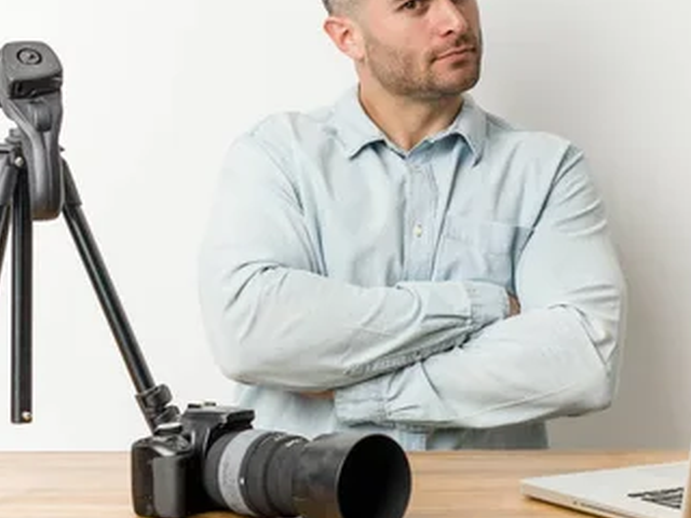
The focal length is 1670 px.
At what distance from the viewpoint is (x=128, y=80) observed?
3.33m

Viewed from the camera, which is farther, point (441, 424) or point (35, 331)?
point (35, 331)

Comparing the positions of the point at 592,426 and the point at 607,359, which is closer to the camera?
the point at 607,359

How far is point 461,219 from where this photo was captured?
291 cm

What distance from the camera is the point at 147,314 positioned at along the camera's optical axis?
3.38 metres

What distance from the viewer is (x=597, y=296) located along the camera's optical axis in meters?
2.71

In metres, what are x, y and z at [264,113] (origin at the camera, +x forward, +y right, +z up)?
(3.34, -0.16, 0.29)

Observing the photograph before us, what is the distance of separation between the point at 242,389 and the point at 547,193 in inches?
24.7

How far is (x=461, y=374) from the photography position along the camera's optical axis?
2565mm

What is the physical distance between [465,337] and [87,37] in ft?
3.67

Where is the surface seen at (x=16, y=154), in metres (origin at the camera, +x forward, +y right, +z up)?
(1.85, -0.36, 0.11)

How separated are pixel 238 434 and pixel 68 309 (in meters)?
1.78

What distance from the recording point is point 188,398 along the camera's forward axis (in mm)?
3411

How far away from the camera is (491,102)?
3.40 meters

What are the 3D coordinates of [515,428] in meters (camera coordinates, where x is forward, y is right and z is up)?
(2.85, 0.29, -0.29)

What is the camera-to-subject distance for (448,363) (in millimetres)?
2582

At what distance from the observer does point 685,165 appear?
3.35 m

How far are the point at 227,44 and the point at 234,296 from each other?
0.82 metres

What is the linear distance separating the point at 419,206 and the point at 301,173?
8.6 inches

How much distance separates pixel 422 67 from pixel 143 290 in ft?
2.58
